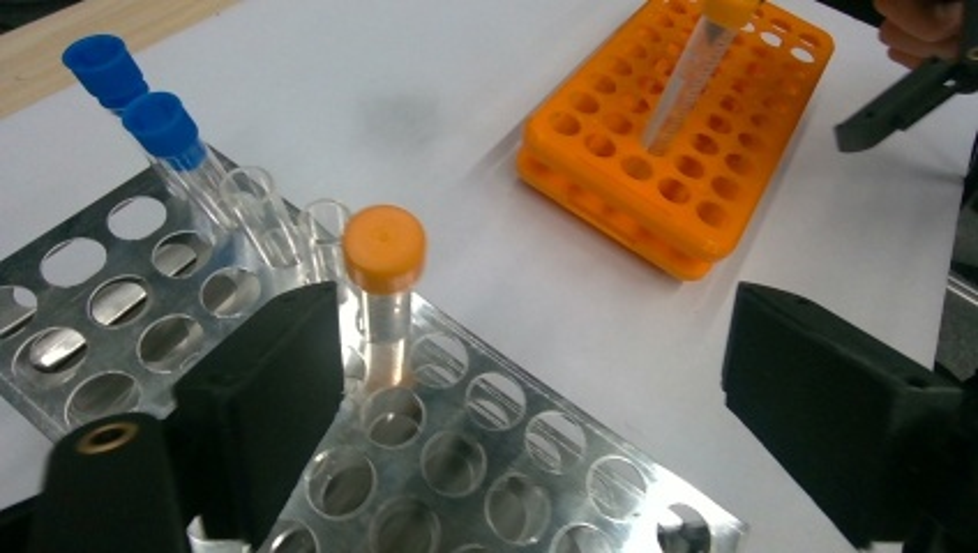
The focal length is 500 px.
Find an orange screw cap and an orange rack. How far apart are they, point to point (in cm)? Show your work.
Orange screw cap: pixel (386, 243), depth ≈ 12.4 cm
Orange rack: pixel (670, 201), depth ≈ 26.8 cm
Difference in the image plane ≈ 12.6 cm
Depth difference = 26.8 − 12.4 = 14.4 cm
Total distance = √(difference in the image plane² + depth difference²) = √(12.6² + 14.4²) = 19.1 cm
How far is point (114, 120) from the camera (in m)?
0.29
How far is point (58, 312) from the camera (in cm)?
15.7
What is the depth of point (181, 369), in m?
0.15
